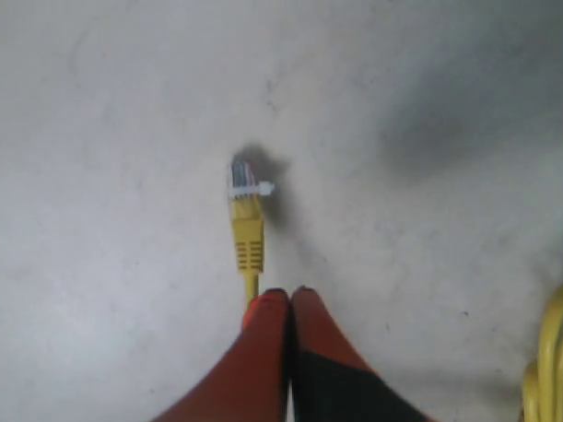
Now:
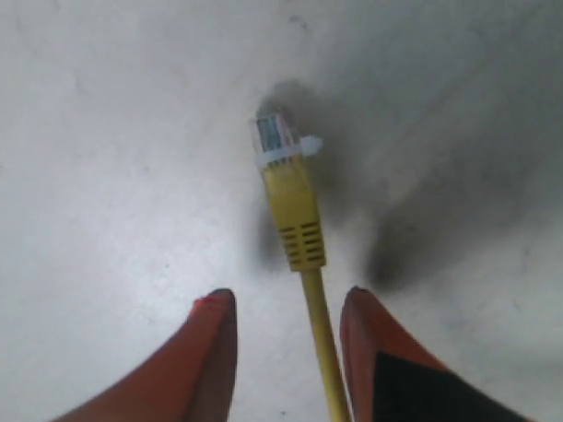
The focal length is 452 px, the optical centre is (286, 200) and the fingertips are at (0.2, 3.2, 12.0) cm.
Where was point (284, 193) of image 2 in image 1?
[242, 219]
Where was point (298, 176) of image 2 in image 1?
[254, 208]
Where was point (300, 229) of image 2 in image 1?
[249, 245]
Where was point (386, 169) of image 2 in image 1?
[313, 215]
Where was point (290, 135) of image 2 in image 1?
[253, 179]
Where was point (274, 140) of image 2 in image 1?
[241, 180]
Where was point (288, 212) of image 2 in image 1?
[243, 232]
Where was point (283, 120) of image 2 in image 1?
[249, 167]
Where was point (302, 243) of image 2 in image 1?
[249, 255]
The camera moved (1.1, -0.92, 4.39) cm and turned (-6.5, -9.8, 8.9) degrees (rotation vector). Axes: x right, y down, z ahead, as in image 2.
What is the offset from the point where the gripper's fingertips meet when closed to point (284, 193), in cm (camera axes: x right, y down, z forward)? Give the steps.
Match in image 1: (242, 219)
Lens distortion: small
Corrected for the turn = (242, 219) rotated by (6.5, 9.8, -8.9) degrees = (319, 168)
Parallax in x = 319 - 284 = 35 px
Pixels from centre = 319 - 286 = 33 px
Depth = (focal length × move right - pixels from centre × move ahead) / parallax = (452 × 1.1 - 33 × 4.39) / 35 = (497.2 - 144.87) / 35 = 352.33 / 35 = 10.1 cm
Right of the camera = (x - centre x) × depth / focal length = (284 - 286) × 10.1 / 452 = 0.0 cm
Down from the camera = (y - centre y) × depth / focal length = (193 - 200) × 10.1 / 452 = -0.2 cm
Offset = (right, down, depth) - fingertips = (0.0, -0.2, 10.1) - (0.2, 3.2, 12.0) = (-0.2, -3.4, -1.9) cm
Between the fingers? no
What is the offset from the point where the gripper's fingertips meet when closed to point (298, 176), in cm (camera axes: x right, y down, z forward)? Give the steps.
Match in image 1: (254, 208)
Lens distortion: small
Corrected for the turn = (254, 208) rotated by (6.5, 9.8, -8.9) degrees = (329, 155)
Parallax in x = 329 - 298 = 31 px
Pixels from centre = 329 - 286 = 43 px
Depth = (focal length × move right - pixels from centre × move ahead) / parallax = (452 × 1.1 - 43 × 4.39) / 31 = (497.2 - 188.77) / 31 = 308.43 / 31 = 9.9 cm
Right of the camera = (x - centre x) × depth / focal length = (298 - 286) × 9.9 / 452 = 0.3 cm
Down from the camera = (y - centre y) × depth / focal length = (176 - 200) × 9.9 / 452 = -0.5 cm
Offset = (right, down, depth) - fingertips = (0.3, -0.5, 9.9) - (0.2, 3.2, 12.0) = (0.1, -3.7, -2.1) cm
Between the fingers? no
